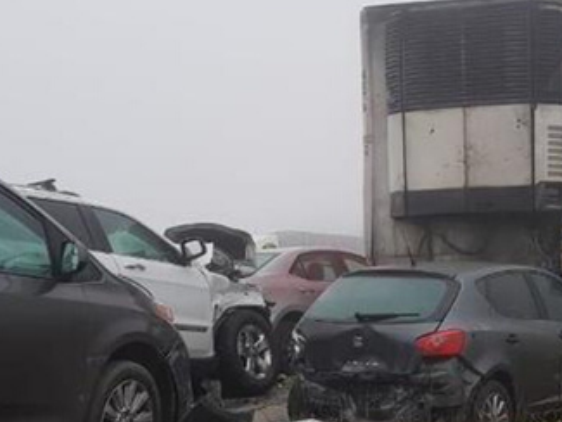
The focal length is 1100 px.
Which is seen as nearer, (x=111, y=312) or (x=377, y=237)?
(x=111, y=312)

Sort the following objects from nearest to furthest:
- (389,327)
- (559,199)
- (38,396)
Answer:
(38,396) → (389,327) → (559,199)

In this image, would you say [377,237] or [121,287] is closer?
[121,287]

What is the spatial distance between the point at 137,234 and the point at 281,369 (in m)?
2.36

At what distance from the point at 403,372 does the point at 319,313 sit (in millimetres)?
932

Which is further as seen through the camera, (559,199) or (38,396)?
(559,199)

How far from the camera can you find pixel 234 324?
1012cm

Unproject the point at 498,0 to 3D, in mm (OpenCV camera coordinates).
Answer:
(2092, -2019, 10541)

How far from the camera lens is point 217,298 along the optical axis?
32.7 ft

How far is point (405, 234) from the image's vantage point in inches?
438

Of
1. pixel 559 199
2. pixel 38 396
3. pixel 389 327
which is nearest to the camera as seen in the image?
pixel 38 396

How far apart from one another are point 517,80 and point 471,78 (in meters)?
0.46

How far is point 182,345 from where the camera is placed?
22.0ft

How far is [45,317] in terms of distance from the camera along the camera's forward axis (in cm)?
565

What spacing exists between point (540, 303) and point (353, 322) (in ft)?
5.85

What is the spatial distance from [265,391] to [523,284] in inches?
117

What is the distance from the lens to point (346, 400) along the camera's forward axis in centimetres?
763

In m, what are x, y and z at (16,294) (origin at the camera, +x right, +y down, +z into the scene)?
(-1.29, 0.42, 5.54)

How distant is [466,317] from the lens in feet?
25.0

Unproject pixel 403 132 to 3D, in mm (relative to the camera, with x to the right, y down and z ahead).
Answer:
(1223, -784, 10949)

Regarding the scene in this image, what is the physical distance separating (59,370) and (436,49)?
622 cm

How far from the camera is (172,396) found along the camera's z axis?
21.6 ft

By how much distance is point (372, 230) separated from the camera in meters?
11.3
